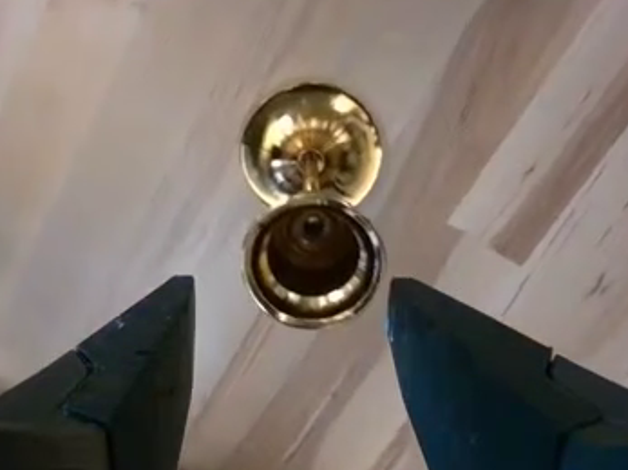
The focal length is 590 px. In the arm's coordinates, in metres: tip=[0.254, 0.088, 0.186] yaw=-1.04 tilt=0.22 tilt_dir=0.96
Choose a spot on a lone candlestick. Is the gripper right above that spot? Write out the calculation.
Lone candlestick: pixel (312, 206)
Where the gripper would land: (294, 277)
Error right in the picture ≈ 0.004 m
Error up in the picture ≈ 0.016 m
Picture right, in the arm's axes = (cos(yaw), sin(yaw)) = (cos(-1.04), sin(-1.04)) = (0.506, -0.862)
Picture up, in the arm's axes = (-sin(yaw), cos(yaw)) = (0.862, 0.506)
Move = error right · picture right + error up · picture up = 0.004 · (0.506, -0.862) + 0.016 · (0.862, 0.506) = (0.016, 0.005) m
Target = tip + move = (0.254, 0.088) + (0.016, 0.005) = (0.270, 0.093) m
Length of the move = √(0.016² + 0.005²) = 0.017 m
Lined up (within 0.02 m)? 0.017 < 0.02, so yes
